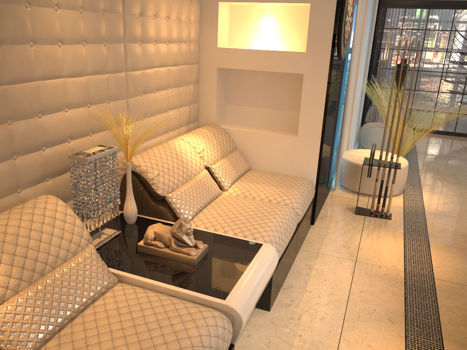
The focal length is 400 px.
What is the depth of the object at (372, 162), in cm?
373.6
